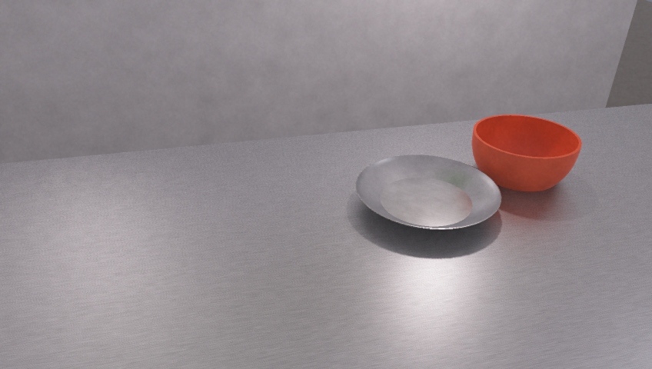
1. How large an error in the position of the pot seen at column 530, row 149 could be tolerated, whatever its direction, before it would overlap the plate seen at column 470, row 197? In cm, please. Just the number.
1.2
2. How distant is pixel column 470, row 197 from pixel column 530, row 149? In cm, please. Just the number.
20.4
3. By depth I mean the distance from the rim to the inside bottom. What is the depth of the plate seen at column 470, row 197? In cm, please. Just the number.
2.3
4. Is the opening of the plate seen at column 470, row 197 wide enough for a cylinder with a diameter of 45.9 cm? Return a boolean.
false
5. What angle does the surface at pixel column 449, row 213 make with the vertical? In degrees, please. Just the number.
90
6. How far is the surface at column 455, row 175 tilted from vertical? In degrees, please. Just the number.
62
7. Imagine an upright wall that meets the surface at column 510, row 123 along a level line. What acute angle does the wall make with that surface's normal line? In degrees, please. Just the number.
86
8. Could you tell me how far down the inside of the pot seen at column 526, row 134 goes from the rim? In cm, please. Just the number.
6.8
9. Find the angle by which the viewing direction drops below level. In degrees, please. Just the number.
31
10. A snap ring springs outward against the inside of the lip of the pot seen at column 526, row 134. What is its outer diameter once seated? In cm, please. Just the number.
15.9
